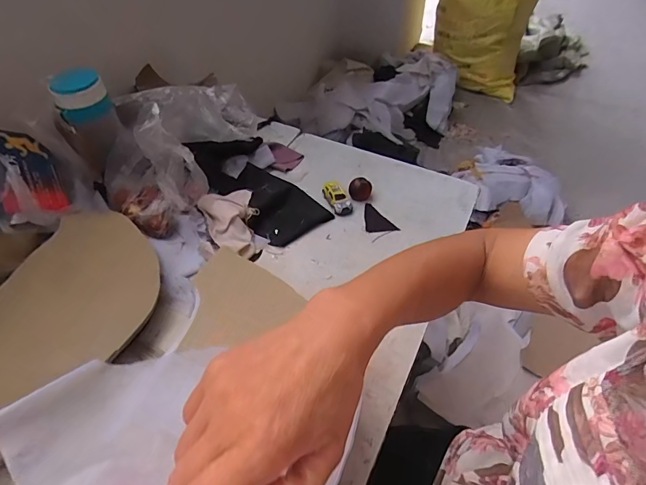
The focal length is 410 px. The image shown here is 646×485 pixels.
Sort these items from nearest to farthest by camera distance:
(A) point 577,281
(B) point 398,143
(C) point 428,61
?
(A) point 577,281
(B) point 398,143
(C) point 428,61

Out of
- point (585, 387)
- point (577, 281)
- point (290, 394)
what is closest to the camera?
point (290, 394)

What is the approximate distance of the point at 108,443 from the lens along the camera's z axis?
0.231 meters

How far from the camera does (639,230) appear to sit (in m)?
0.241

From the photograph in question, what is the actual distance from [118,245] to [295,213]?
0.240 m

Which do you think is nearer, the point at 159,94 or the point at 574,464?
the point at 574,464

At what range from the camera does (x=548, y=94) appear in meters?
1.684

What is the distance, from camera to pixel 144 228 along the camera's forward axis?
0.565 m

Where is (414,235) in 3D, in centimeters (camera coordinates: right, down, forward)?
(13.4, -1.0, 59.7)

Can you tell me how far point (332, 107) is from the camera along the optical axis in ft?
4.312

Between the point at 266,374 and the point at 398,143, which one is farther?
the point at 398,143

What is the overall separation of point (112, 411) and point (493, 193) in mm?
1095

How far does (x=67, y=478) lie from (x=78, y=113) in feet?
1.540

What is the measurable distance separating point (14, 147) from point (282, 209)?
15.08 inches

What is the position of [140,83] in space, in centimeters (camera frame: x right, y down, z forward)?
(-37.6, -32.8, 84.3)

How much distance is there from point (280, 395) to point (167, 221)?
43.4 cm

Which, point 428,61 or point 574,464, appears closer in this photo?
point 574,464

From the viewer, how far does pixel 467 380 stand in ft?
2.695

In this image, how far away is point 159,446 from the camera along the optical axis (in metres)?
0.237

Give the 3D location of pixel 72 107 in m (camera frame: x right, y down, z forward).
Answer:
(-0.319, -0.171, 0.520)

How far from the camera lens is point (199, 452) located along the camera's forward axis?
0.616 feet

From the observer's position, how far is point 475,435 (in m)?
0.475

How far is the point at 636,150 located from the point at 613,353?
58.19 inches
